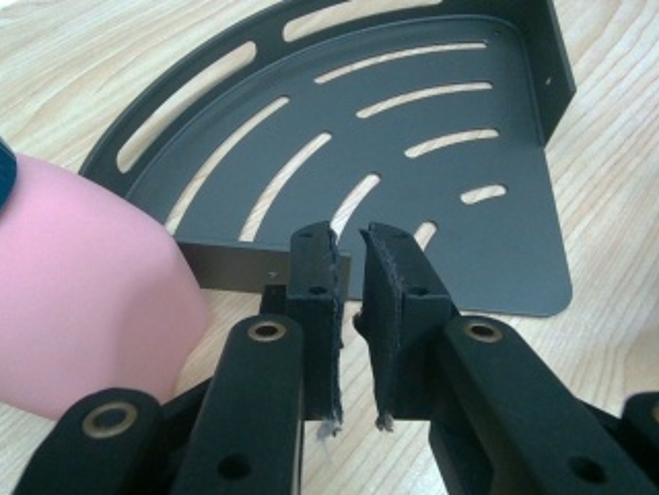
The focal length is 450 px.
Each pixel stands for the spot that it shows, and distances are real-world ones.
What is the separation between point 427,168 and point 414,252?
0.159 metres

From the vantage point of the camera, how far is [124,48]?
304mm

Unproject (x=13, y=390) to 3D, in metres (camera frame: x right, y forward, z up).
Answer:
(-0.080, 0.109, -0.036)

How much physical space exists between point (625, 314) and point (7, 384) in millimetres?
231

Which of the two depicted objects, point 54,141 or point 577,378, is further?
point 54,141

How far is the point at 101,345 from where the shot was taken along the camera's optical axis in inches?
4.73

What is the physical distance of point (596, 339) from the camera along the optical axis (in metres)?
0.196

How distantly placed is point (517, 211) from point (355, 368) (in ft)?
0.380

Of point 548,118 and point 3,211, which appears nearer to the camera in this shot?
point 3,211

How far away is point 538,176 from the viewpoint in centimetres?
24.1

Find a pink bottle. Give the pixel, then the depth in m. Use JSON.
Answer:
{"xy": [44, 300], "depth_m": 0.104}

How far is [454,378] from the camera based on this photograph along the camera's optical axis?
0.070 metres

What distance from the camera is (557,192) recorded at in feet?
0.778

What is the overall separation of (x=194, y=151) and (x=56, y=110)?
102 mm

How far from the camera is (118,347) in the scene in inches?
4.99

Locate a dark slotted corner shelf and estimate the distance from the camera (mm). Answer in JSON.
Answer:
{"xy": [447, 176], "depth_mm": 241}

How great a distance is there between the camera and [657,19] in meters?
0.314

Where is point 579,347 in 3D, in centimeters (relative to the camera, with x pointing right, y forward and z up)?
(10.6, 19.4, -4.2)

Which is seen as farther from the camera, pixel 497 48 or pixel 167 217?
pixel 497 48
